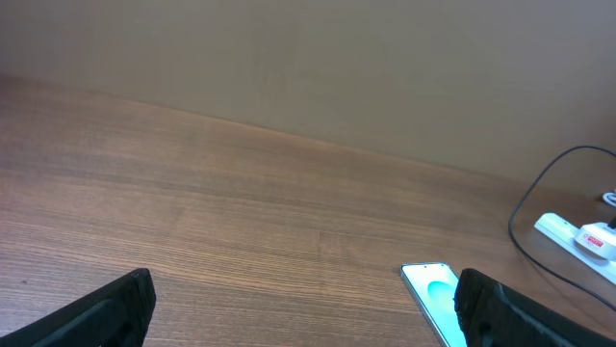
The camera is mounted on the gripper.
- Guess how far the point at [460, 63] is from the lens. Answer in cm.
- 57.1 centimetres
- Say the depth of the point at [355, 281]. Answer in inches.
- 13.1 inches
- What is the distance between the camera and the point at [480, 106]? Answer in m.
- 0.616 metres
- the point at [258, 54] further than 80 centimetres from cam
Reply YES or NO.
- NO
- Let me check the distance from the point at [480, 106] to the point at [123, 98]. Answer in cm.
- 68.8 centimetres
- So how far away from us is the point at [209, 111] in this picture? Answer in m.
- 0.599 metres
